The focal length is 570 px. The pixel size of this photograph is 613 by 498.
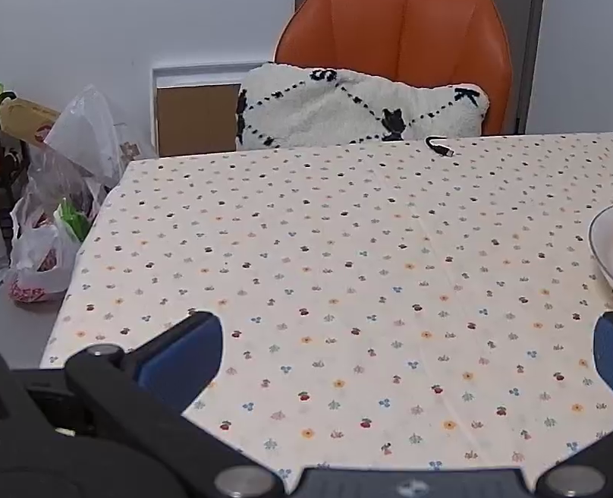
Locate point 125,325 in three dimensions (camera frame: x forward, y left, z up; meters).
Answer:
(0.432, 0.145, -0.062)

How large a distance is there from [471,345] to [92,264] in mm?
339

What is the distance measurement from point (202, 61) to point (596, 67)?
1284 millimetres

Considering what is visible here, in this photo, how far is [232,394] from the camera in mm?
374

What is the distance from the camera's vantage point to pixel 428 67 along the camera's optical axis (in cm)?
108.6

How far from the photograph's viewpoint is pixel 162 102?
1760 millimetres

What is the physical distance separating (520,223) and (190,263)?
0.32 metres

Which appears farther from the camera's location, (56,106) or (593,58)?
(56,106)

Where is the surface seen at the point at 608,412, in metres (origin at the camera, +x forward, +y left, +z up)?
(0.332, -0.198, -0.117)

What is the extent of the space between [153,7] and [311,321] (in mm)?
1578

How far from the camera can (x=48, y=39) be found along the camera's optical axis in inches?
66.26

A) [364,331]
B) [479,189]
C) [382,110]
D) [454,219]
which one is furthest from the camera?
[382,110]

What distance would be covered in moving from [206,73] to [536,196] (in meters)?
1.46

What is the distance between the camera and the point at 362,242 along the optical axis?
523mm

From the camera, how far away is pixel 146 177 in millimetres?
647

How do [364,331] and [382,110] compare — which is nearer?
[364,331]

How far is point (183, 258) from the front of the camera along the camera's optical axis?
51.0 cm

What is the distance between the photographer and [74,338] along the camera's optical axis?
418 mm

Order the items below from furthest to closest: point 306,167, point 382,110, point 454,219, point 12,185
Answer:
point 12,185, point 382,110, point 306,167, point 454,219

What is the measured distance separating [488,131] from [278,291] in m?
0.72

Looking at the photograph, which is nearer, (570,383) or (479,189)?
(570,383)

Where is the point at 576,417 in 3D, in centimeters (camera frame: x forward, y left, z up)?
(33.4, -17.4, -11.8)

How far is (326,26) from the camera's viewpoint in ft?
3.58
